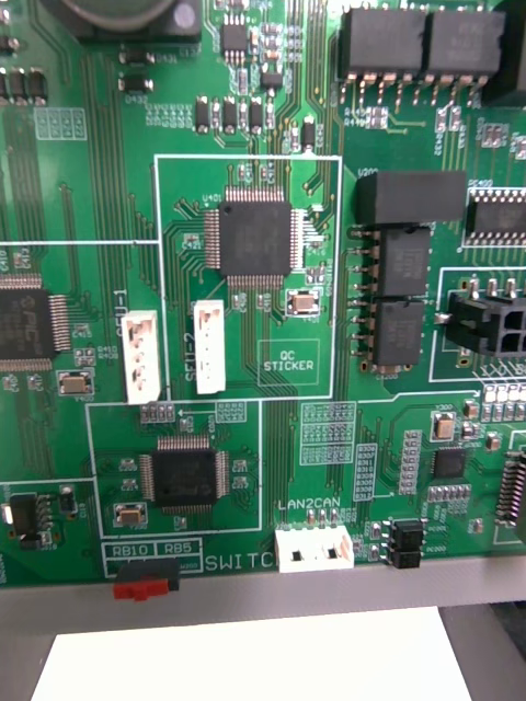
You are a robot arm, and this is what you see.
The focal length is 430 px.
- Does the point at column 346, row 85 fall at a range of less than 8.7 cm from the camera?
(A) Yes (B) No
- A
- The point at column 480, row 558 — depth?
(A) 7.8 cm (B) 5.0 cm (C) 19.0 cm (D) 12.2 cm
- A
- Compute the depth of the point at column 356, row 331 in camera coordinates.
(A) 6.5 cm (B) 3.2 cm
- A
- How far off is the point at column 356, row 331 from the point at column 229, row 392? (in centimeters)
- 2.1 cm
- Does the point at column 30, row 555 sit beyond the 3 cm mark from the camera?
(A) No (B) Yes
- B
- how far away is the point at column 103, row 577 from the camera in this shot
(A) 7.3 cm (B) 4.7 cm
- A
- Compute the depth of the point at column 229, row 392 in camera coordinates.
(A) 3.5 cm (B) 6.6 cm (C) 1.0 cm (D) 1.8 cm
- B
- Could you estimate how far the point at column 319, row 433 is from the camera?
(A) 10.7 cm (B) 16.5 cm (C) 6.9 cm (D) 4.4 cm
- C
